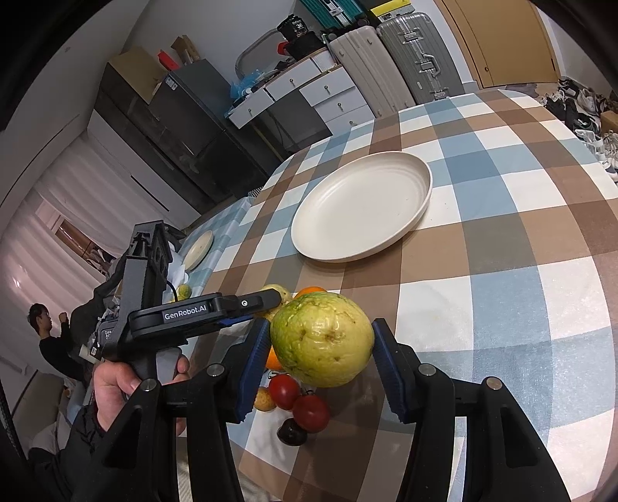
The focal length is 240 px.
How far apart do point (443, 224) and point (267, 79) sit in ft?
6.006

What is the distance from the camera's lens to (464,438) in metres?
0.105

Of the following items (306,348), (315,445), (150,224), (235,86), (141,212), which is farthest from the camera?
(141,212)

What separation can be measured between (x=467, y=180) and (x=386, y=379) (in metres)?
0.257

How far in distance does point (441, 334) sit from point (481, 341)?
0.112ft

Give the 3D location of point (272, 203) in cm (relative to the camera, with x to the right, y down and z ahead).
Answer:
(-10.2, -14.0, 49.9)

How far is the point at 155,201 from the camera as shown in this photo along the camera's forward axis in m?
2.627

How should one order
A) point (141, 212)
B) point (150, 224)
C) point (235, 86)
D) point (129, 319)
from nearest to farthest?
point (129, 319)
point (150, 224)
point (235, 86)
point (141, 212)

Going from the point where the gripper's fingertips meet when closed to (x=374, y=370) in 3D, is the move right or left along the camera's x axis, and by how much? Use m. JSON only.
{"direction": "right", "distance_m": 0.044}

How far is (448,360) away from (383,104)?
159.6 cm

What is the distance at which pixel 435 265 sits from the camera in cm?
19.9

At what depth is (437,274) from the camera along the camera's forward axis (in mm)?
193

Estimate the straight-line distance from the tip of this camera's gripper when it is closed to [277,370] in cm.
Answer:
11.4

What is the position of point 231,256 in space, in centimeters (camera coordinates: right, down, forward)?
(-17.8, -2.1, 45.8)

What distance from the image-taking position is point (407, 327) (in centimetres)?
18.3

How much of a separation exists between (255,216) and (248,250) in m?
0.113

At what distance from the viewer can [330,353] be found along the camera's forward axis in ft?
0.308

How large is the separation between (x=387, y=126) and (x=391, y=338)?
48.4 cm

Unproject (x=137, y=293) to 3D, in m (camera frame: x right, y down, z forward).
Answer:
(-0.152, 0.022, 0.154)

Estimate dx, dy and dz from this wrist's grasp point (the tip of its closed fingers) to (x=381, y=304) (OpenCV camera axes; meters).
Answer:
(0.056, -0.003, 0.080)

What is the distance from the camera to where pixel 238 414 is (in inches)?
2.46

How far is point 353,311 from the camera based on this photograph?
0.105 m

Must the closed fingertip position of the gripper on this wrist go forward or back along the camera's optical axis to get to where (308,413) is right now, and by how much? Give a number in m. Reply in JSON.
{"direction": "forward", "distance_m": 0.028}

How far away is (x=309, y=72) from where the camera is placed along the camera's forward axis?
45.28 inches

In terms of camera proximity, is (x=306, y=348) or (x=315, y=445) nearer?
(x=306, y=348)

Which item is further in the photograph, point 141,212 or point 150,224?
point 141,212

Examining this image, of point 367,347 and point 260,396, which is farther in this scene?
point 260,396
